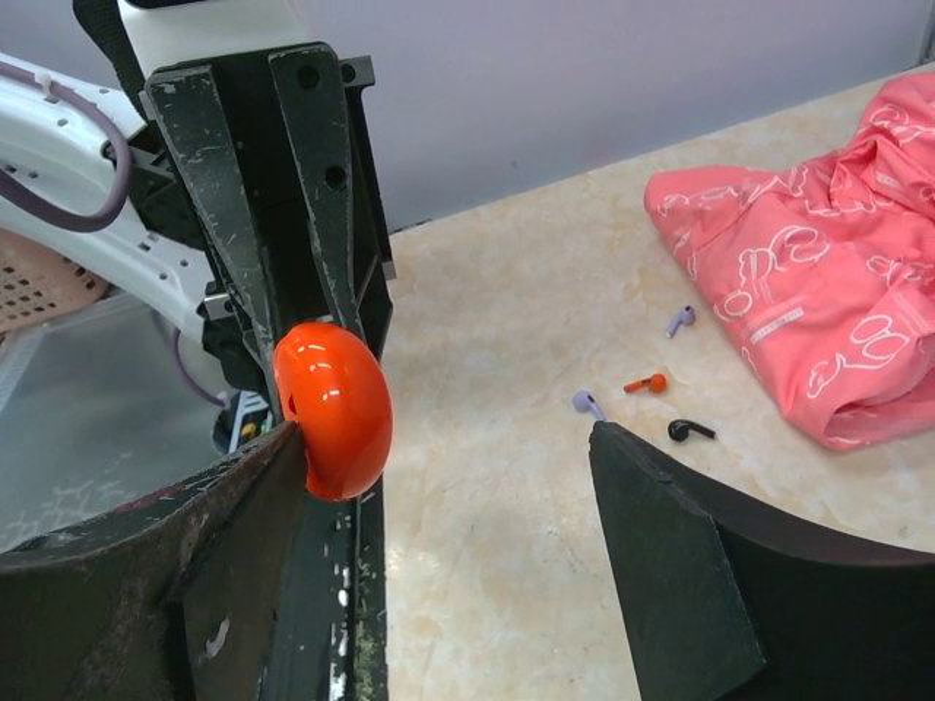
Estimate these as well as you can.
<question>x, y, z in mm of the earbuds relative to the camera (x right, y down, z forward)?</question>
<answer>(142, 22, 457)</answer>
